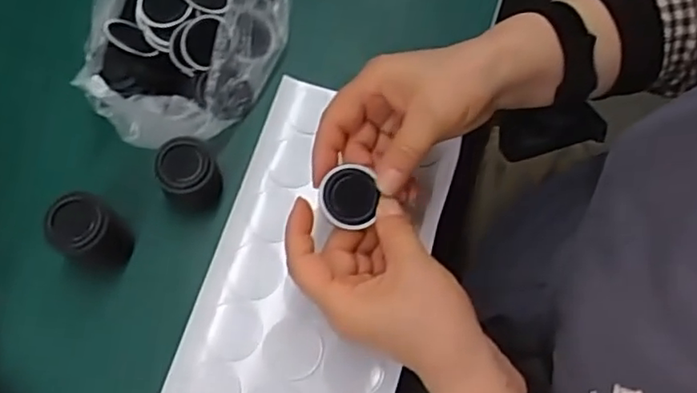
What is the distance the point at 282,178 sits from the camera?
43.8 centimetres

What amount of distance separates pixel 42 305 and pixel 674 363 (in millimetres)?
373

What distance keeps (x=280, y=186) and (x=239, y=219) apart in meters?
0.04

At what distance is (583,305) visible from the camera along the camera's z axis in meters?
0.36

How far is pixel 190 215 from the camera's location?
44.5cm

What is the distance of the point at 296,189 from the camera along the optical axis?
43.8cm

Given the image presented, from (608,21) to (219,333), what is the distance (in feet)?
1.05

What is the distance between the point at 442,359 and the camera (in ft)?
1.08

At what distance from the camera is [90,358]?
0.41 m

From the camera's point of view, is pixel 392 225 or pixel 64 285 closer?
pixel 392 225

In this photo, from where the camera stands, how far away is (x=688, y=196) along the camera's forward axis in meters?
0.32

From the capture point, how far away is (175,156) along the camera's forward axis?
1.320ft

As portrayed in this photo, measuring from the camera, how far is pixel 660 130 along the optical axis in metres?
0.36

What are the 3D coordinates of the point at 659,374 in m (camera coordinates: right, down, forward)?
(0.145, 0.082, 0.290)

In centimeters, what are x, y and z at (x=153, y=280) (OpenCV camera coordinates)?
(-13.6, 5.8, 43.5)

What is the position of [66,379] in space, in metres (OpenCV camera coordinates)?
(-0.182, 0.118, 0.401)

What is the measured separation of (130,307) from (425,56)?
0.26 metres

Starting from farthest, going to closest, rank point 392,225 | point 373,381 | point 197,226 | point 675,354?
point 197,226 → point 373,381 → point 392,225 → point 675,354

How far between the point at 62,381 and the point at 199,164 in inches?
6.48

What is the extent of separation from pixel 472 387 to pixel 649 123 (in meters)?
0.19

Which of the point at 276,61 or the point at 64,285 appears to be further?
the point at 276,61

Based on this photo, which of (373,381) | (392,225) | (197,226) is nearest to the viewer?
(392,225)
